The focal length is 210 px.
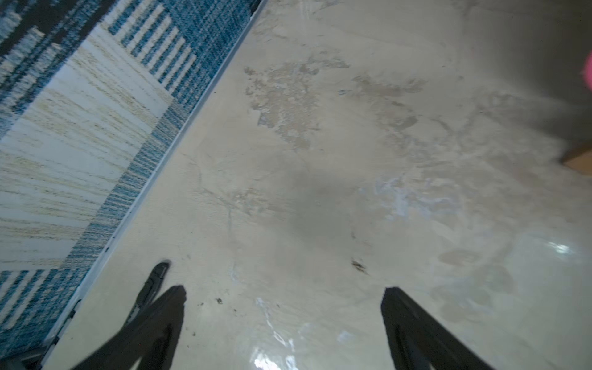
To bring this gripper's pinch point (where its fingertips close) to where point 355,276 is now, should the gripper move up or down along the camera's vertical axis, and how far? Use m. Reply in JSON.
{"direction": "down", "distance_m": 0.028}

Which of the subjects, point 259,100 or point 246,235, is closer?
point 246,235

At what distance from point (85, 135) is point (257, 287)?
264 mm

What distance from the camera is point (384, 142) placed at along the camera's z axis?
209mm

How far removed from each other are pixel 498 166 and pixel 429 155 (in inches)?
2.11

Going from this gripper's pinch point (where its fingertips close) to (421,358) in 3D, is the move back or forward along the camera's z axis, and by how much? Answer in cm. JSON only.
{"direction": "back", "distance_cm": 2.2}

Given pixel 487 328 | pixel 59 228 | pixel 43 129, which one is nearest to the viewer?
pixel 487 328

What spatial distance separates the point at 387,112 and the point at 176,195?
0.255m

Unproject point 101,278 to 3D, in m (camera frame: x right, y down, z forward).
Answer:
(-0.212, 0.107, 0.238)

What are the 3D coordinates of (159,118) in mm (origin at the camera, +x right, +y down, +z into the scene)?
(-183, -82, 299)

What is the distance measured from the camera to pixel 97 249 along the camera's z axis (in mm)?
255

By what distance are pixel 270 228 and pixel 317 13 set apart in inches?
10.99

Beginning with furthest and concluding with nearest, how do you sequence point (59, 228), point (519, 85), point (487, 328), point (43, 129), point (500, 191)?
point (59, 228) → point (43, 129) → point (519, 85) → point (500, 191) → point (487, 328)

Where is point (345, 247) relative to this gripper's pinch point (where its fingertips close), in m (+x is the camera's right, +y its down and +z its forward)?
(0.053, 0.007, 0.092)

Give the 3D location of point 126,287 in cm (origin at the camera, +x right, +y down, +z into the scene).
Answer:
(-17.4, 11.0, 22.5)

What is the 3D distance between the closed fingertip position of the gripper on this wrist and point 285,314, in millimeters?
106

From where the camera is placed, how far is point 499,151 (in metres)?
0.184

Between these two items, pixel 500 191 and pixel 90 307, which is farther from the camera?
pixel 90 307

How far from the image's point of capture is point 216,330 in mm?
190

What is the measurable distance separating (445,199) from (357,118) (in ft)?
0.357

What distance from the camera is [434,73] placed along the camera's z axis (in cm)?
22.0

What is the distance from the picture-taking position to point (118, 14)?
0.742 ft

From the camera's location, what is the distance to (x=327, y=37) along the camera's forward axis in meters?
0.269

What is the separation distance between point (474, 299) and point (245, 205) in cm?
20.6

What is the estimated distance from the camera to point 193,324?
0.196m

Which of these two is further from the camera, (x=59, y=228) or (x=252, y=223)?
(x=59, y=228)

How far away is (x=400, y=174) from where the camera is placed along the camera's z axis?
19.6cm
